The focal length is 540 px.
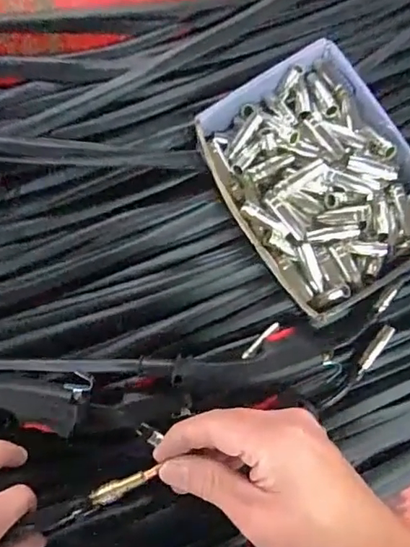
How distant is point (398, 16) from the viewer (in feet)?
2.237

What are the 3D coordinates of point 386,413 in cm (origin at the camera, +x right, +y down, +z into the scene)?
(20.4, 15.7, 59.2)

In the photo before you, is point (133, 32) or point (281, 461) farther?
point (133, 32)

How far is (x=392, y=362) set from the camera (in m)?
0.584

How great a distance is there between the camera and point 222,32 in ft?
2.218

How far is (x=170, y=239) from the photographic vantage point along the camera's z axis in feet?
2.100

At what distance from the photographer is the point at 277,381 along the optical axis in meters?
0.560

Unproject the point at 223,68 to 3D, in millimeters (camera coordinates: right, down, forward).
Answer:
(23, -242, 662)

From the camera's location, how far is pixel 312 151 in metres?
0.580

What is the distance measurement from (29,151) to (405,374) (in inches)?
19.28

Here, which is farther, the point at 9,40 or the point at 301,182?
the point at 9,40

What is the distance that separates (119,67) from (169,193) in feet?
0.501

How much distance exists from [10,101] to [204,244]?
0.894ft

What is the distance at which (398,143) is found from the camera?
1.866 ft

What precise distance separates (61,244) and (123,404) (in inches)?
8.14

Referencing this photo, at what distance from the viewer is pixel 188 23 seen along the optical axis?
0.676 metres

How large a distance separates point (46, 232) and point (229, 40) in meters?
0.317

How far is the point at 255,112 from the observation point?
58.8cm

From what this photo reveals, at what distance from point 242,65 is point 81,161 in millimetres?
222

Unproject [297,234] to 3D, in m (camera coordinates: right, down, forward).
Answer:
(0.094, -0.039, 0.554)

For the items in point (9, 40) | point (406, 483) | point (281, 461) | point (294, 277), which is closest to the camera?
point (281, 461)

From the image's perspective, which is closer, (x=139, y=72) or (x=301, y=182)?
(x=301, y=182)

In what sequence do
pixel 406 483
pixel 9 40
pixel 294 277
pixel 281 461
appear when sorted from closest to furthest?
pixel 281 461 → pixel 294 277 → pixel 406 483 → pixel 9 40
